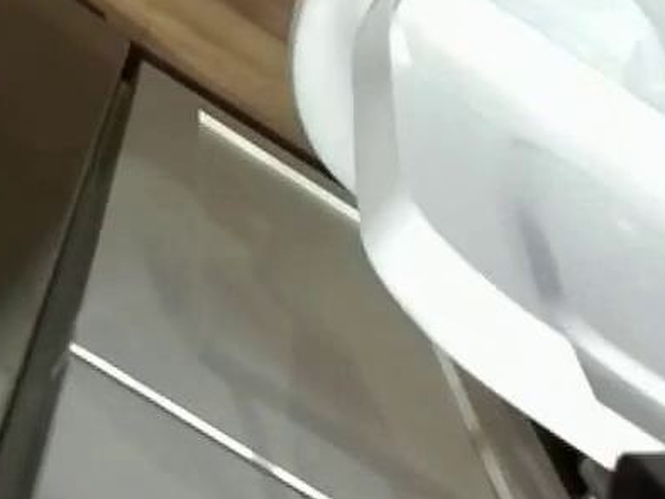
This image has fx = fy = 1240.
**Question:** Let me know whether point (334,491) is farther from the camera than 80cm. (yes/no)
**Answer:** no

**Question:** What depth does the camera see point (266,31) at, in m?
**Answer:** roughly 1.118m

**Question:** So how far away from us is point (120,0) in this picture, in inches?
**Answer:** roughly 43.3in

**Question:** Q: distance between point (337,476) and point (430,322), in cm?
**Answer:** roughly 18.3cm

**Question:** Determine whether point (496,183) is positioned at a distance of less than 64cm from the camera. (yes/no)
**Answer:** yes

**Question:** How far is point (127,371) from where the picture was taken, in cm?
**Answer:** roughly 46.3cm

